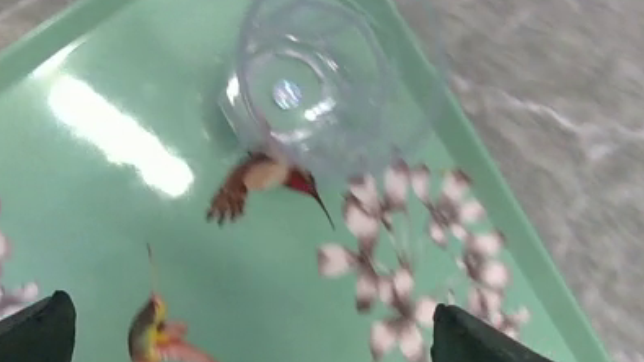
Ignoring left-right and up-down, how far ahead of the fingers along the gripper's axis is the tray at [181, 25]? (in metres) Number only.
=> 0.195
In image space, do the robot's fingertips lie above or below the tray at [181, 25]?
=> below
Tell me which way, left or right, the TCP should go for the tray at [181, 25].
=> left
